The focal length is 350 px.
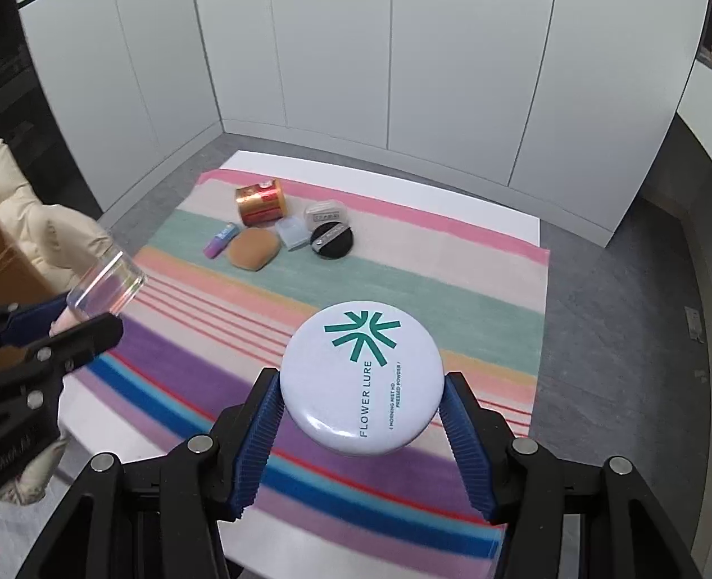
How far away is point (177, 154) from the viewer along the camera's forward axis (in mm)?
1344

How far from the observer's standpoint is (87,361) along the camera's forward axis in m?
0.117

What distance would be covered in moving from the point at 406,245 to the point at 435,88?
31.42 inches

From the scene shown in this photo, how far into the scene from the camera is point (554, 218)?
1.078m

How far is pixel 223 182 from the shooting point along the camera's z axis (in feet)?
1.736

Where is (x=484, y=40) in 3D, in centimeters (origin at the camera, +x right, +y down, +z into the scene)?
(36.3, -70.8, 74.5)

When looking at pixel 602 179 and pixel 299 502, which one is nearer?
pixel 299 502

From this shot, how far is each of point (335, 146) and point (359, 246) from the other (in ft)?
3.407

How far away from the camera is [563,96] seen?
75.0 centimetres

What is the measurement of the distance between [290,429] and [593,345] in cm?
91.5

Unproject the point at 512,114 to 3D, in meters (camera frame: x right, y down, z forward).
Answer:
(0.481, -0.536, 0.887)

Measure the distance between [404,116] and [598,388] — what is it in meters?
1.054

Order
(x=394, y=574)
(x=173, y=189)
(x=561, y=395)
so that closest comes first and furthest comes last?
(x=394, y=574) < (x=561, y=395) < (x=173, y=189)

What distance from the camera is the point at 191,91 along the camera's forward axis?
4.067ft

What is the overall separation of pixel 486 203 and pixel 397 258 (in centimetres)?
18.1

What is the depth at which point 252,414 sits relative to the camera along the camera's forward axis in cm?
8.2

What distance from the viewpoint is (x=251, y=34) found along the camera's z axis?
3.393 feet

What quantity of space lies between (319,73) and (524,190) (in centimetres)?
84.4

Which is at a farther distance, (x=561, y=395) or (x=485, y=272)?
(x=561, y=395)

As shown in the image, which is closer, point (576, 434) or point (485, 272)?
point (485, 272)

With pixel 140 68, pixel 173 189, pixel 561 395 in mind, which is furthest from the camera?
pixel 173 189

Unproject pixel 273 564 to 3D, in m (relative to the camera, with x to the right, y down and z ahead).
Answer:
(-0.072, 0.241, 0.225)

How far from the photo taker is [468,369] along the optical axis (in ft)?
1.095
